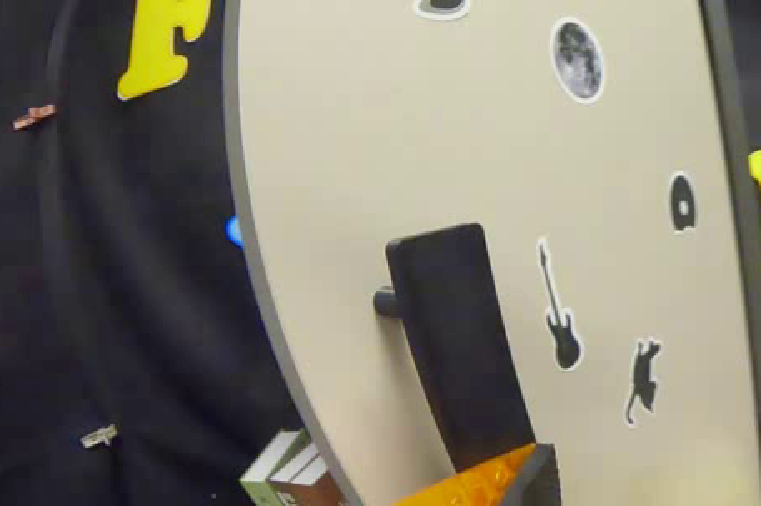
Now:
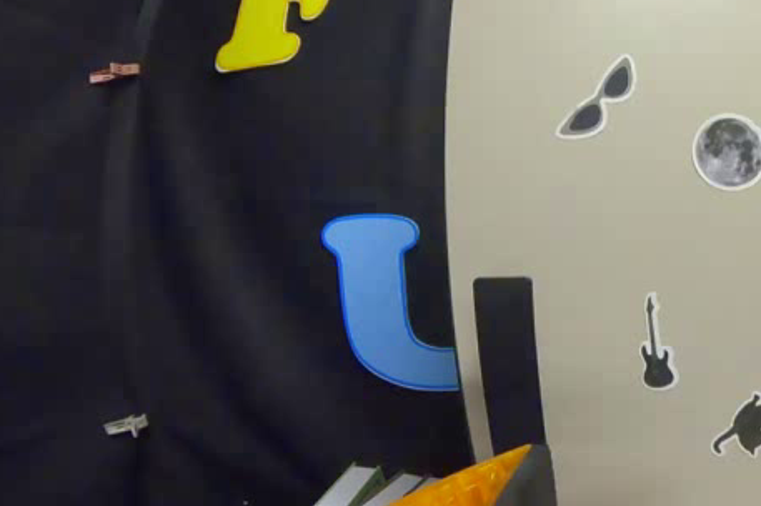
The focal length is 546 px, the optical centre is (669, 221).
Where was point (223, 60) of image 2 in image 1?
[124, 89]
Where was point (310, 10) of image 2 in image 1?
[192, 32]
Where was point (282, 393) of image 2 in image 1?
[219, 384]
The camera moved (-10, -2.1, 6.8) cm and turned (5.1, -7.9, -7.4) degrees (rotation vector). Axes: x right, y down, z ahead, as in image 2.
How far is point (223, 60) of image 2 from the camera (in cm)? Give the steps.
Match in image 1: (124, 89)
Lens distortion: too large to triangulate
Depth by eye ≈ 61.2 cm
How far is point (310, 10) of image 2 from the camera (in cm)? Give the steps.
Match in image 1: (192, 32)
Lens distortion: too large to triangulate
Depth by eye ≈ 63.8 cm
